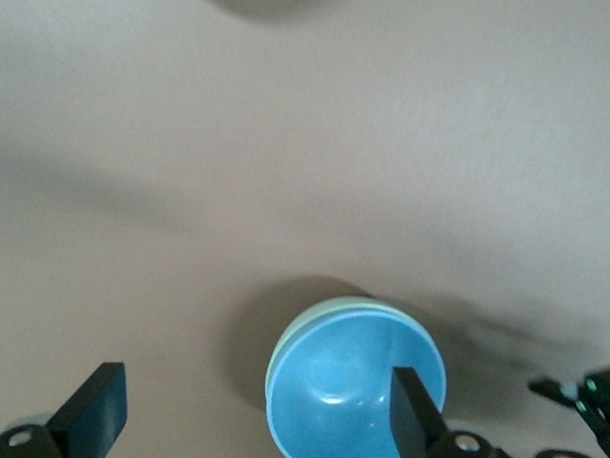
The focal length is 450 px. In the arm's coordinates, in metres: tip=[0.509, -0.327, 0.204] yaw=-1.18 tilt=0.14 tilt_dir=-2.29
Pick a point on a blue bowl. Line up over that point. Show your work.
Blue bowl: at (336, 355)
Going straight down, the gripper lands at: (257, 243)
Gap right in the picture ≈ 0.061 m
Gap up in the picture ≈ -0.096 m
Picture right, in the arm's axes = (cos(yaw), sin(yaw)) = (cos(-1.18), sin(-1.18)) = (0.381, -0.925)
Picture up, in the arm's axes = (-sin(yaw), cos(yaw)) = (0.925, 0.381)
Move = gap right × picture right + gap up × picture up = 0.061 × (0.381, -0.925) + (-0.096) × (0.925, 0.381) = (-0.066, -0.093) m
Target = tip + move = (0.509, -0.327) + (-0.066, -0.093) = (0.443, -0.420) m
Length of the move = √((-0.066)² + (-0.093)²) = 0.114 m
Lined up already (within 0.02 m)? 0.114 ≥ 0.02, so no
